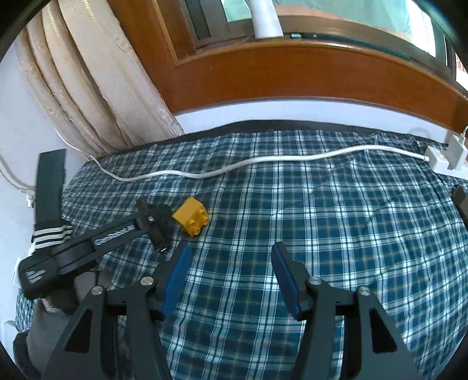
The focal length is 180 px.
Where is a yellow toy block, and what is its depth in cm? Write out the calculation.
Pixel: (192, 216)
Endpoints: (180, 205), (203, 228)
Span in pixels = √((203 - 180)² + (228 - 205)²) = 33 px
Actual span ≈ 3.7 cm
Distance from the camera = focal length × actual span / span in pixels = 180 × 3.7 / 33 = 20.2 cm
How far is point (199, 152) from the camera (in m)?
0.312
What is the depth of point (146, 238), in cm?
21.6
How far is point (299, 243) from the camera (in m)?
0.167
